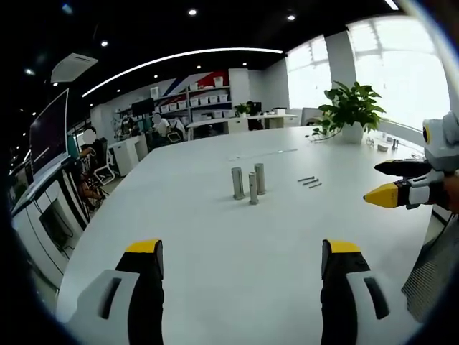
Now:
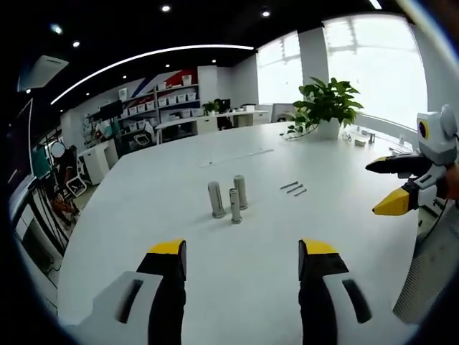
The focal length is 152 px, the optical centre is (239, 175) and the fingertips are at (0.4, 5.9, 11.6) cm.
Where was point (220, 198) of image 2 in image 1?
[241, 182]
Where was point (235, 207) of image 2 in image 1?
[253, 190]
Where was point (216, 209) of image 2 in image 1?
[237, 192]
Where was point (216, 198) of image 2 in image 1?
[238, 182]
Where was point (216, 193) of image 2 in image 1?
[238, 177]
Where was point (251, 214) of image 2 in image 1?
[268, 198]
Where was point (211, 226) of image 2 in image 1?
[231, 206]
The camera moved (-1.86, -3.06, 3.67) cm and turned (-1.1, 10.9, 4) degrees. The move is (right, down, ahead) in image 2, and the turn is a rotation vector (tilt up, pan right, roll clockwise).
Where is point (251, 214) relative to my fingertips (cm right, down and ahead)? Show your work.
In image 1: (268, 198)
Lens distortion: small
Corrected for the turn = (268, 198) rotated by (1.1, -10.9, -4) degrees = (240, 194)
Parallax in y = 194 - 214 = -20 px
Pixels from centre = 194 - 175 = 19 px
Depth = (focal length * move down - pixels from centre * move ahead) / parallax = (152 * (-3.06) - 19 * 3.67) / (-20) = (-465.12 - 69.73) / (-20) = -534.85 / (-20) = 26.7 cm
Right of the camera: about 2.2 cm
Down from the camera: about 7.1 cm
Offset = (right, down, depth) - fingertips = (2.2, 7.1, 26.7) - (0.4, 5.9, 11.6) = (1.8, 1.2, 15.1) cm
Is that point where the fingertips would close? no
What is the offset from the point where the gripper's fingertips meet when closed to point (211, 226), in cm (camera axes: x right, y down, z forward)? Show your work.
In image 1: (231, 206)
Lens distortion: too large to triangulate
Depth: about 24.7 cm
Right of the camera: about -4.8 cm
Down from the camera: about 8.8 cm
Offset = (right, down, depth) - fingertips = (-4.8, 8.8, 24.7) - (0.4, 5.9, 11.6) = (-5.2, 2.9, 13.1) cm
Is that point where the fingertips would close? no
